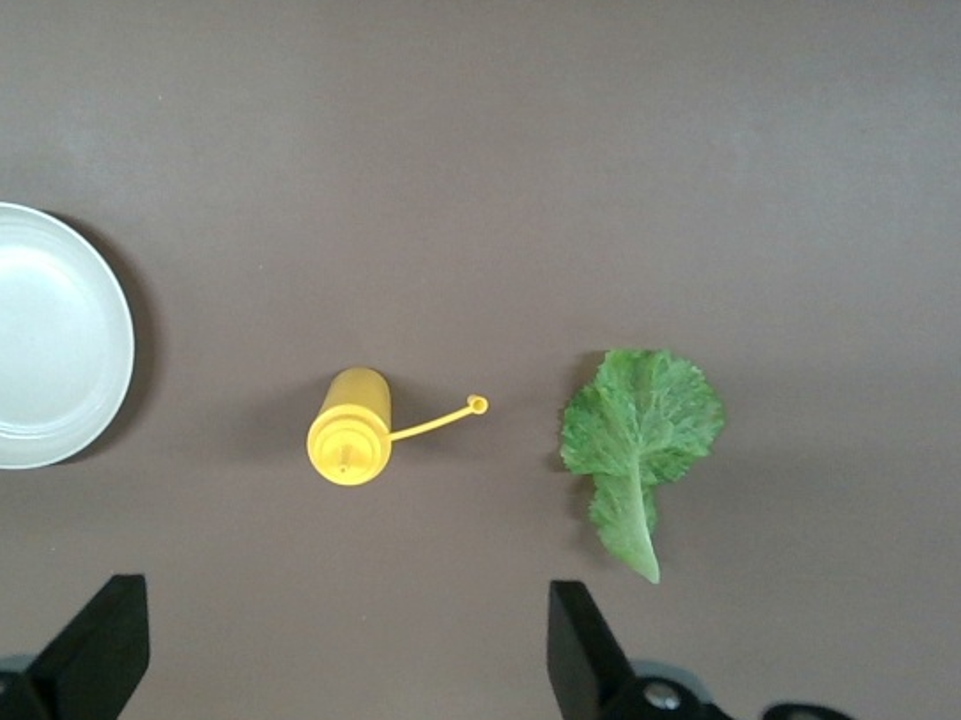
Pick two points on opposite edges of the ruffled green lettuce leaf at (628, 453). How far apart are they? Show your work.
True span ≈ 14.6 cm
Edge pixels: (596, 531), (670, 353)
Apparent span = √((670 - 596)² + (531 - 353)²) = 193 px
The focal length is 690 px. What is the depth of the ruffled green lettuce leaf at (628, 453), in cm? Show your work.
Depth = focal length × true span / apparent span = 690 × 14.6 / 193 = 52.2 cm
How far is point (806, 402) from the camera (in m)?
0.519
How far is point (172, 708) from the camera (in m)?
0.573
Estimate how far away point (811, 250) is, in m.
0.501
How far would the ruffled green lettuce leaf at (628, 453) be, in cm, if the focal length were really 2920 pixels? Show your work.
Depth = focal length × true span / apparent span = 2920 × 14.6 / 193 = 220.9 cm
